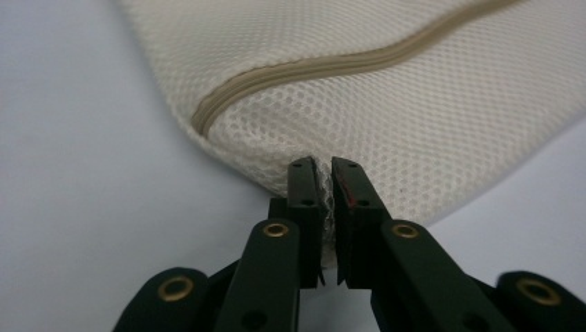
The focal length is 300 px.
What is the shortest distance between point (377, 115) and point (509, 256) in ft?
0.324

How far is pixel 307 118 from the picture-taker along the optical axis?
0.114 meters

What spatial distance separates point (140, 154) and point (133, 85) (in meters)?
0.044

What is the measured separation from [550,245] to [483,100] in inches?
3.23

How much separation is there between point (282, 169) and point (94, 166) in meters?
0.100

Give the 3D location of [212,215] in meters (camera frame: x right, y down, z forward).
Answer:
(-0.038, 0.023, 0.142)

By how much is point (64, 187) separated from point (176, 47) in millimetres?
84

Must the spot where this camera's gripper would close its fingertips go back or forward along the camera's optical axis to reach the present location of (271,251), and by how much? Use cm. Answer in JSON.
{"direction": "back", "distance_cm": 5.2}

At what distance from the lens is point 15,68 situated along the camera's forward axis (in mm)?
163

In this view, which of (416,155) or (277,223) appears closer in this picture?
(277,223)

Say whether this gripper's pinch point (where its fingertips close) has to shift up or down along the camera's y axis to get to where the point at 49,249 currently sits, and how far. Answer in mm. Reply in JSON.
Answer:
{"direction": "down", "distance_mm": 29}

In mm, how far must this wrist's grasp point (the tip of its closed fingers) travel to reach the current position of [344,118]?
31

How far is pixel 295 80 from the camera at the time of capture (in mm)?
125

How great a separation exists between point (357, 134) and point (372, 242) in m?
0.059

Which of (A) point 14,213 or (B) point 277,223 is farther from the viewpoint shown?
(A) point 14,213

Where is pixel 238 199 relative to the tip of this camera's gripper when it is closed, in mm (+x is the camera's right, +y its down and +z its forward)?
(-35, 8, 28)

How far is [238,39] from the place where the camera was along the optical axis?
138 millimetres

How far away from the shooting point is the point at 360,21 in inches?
6.34

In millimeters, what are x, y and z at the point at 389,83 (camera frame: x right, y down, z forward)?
(46, -39, 143)

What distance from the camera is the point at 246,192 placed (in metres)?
0.143

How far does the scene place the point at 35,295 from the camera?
12.1 cm

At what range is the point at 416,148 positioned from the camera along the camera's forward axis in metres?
0.126

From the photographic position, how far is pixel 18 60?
6.50 inches

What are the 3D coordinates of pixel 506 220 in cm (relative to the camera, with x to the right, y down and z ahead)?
(11.2, 2.8, 15.6)
